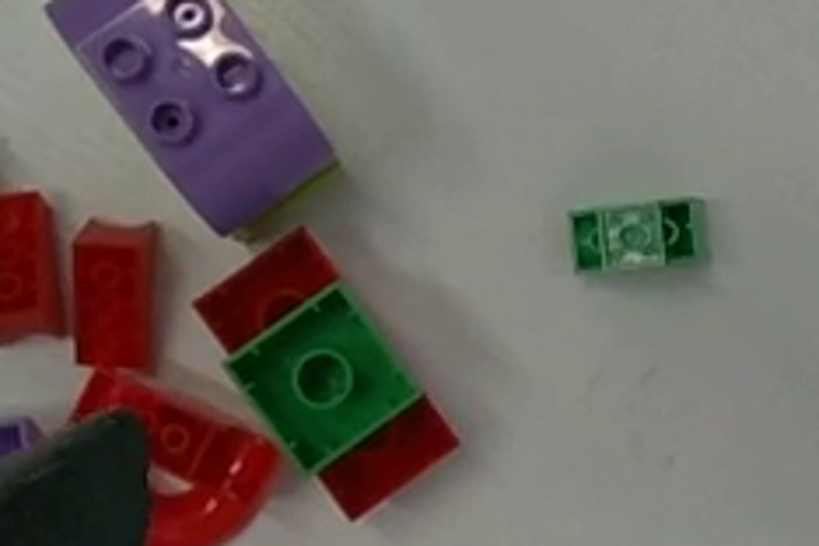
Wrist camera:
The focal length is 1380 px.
Q1. A box must be placed so both the purple brick near (148, 22) and the small green brick near (320, 372) are to its right in the image. Which one should it sit just beside, the small green brick near (320, 372) or the purple brick near (148, 22)?
A1. the purple brick

Q2. To pass between the purple brick near (148, 22) and the small green brick near (320, 372) without going around either, which side of the small green brick near (320, 372) should the fingers skim past, left or right?
A2. left

Q3. If a level laser beam moves upward across the image from its bottom, which of the small green brick near (320, 372) or the purple brick near (148, 22) does it cross first?
A3. the small green brick

